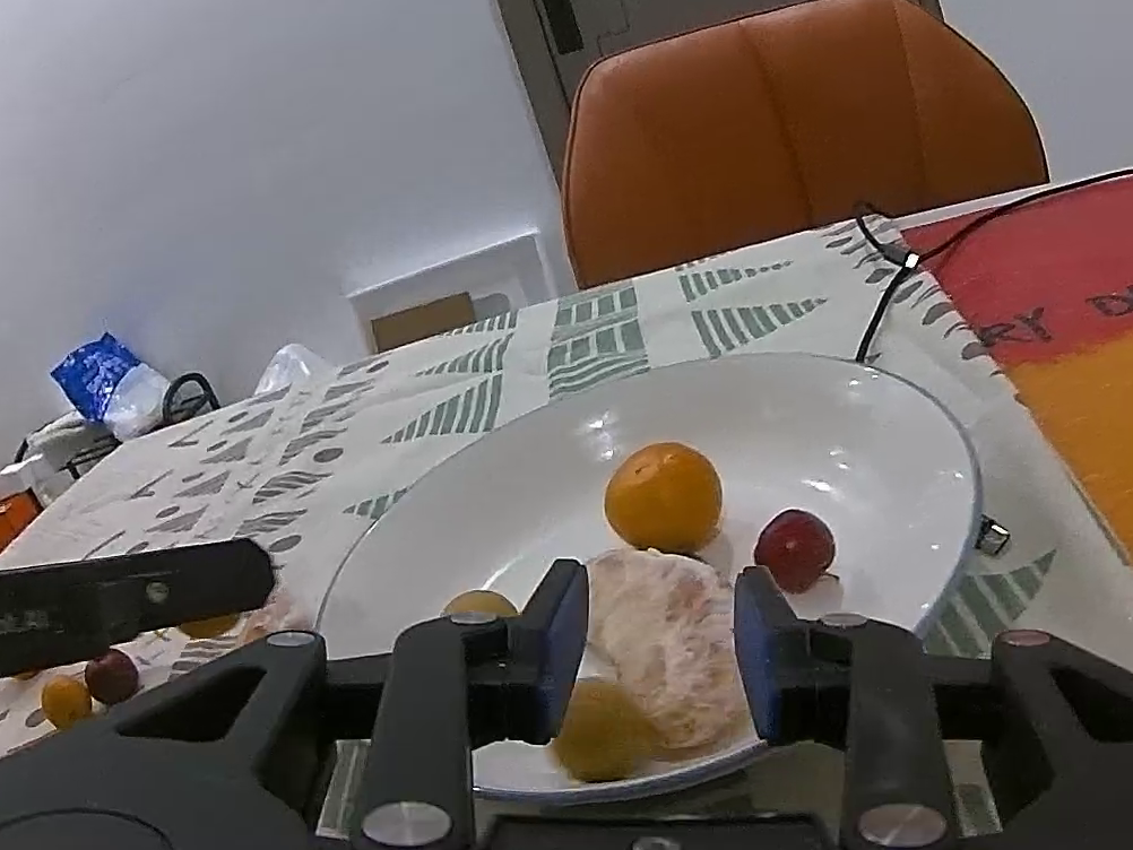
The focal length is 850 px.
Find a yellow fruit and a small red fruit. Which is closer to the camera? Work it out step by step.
Yellow fruit: pixel (662, 503), depth: about 26.9 cm
Small red fruit: pixel (793, 549), depth: about 24.0 cm
Comparison: 24.0 < 26.9
Closer: small red fruit
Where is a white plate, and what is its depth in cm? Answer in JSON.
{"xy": [844, 442], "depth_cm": 28.1}
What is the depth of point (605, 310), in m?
0.548
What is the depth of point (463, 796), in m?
0.060
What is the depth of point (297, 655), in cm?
8.2
